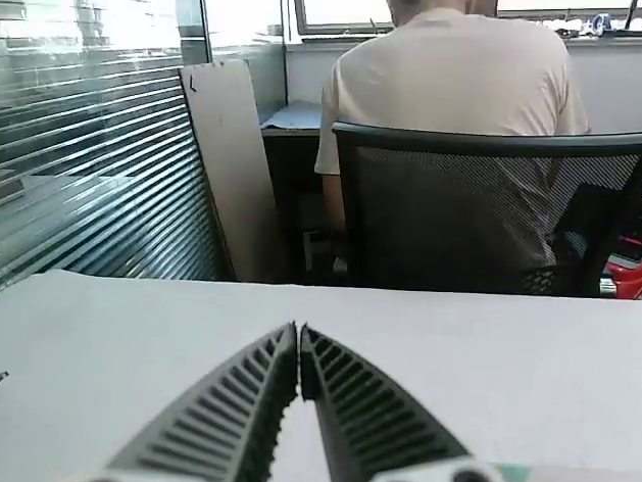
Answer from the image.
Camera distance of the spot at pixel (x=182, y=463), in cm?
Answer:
8.4 cm
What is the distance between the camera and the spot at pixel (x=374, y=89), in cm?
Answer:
83.6 cm
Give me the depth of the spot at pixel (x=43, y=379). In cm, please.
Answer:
47.5 cm
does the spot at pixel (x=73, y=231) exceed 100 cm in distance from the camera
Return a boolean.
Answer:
false
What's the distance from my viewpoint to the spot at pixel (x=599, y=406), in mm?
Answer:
380 mm
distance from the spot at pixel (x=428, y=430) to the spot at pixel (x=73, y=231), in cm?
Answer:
83.7 cm
